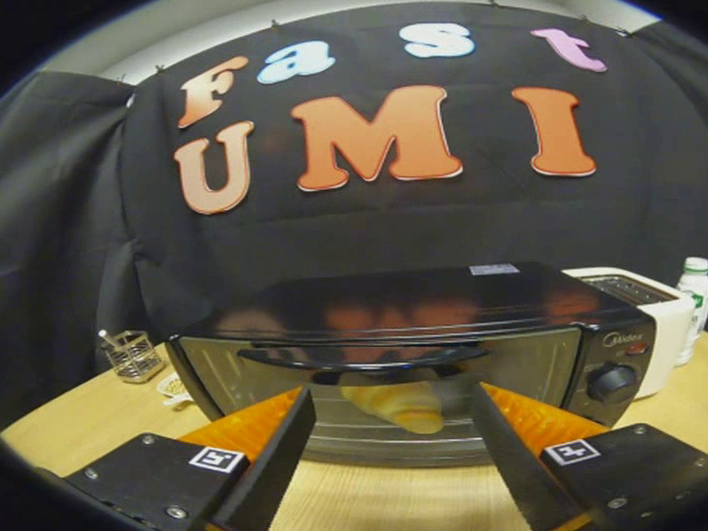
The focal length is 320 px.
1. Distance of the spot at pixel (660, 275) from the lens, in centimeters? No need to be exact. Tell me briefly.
The spot at pixel (660, 275) sits 57 centimeters from the camera.
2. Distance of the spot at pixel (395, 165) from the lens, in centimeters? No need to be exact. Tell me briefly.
The spot at pixel (395, 165) sits 70 centimeters from the camera.
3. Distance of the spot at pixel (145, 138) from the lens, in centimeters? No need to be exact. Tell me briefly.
The spot at pixel (145, 138) sits 81 centimeters from the camera.
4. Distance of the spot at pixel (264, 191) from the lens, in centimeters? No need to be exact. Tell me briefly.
The spot at pixel (264, 191) sits 78 centimeters from the camera.
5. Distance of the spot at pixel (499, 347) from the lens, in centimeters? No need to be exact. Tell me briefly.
The spot at pixel (499, 347) sits 16 centimeters from the camera.
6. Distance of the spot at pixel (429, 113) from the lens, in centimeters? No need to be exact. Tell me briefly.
The spot at pixel (429, 113) sits 65 centimeters from the camera.
